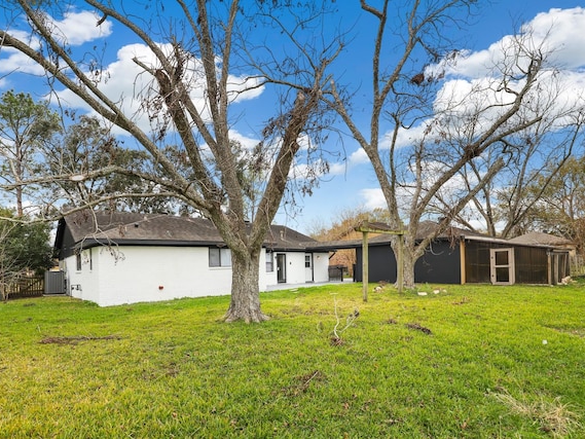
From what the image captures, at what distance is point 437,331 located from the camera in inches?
240

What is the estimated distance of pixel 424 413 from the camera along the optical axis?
3.19 m

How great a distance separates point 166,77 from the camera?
231 inches

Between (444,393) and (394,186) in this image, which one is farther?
(394,186)

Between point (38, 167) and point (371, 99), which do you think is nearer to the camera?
point (38, 167)

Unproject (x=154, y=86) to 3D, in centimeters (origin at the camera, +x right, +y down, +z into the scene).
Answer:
(-220, -211, 573)

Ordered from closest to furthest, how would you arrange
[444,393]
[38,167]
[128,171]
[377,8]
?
[444,393]
[128,171]
[38,167]
[377,8]

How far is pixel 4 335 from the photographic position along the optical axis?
22.6ft

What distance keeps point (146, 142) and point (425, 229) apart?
15.6m

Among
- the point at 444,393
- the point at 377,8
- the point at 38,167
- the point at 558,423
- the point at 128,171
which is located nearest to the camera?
the point at 558,423

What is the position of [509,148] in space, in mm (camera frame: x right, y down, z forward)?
(8931, -2922, 14966)

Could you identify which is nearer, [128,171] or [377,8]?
[128,171]

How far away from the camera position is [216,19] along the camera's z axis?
7.40 m

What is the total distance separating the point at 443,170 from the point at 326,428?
55.3 ft

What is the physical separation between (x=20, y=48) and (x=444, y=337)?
786cm

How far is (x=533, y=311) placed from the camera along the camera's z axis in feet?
26.1

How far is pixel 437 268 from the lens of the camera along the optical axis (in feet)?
57.3

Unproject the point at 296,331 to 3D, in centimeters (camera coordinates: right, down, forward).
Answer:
(7, 195, 630)

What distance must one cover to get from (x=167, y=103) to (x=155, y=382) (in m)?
3.95

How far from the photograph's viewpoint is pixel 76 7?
20.4ft

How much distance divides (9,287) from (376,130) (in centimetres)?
1599

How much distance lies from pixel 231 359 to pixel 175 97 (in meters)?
3.90

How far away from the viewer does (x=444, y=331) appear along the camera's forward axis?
6.07 metres
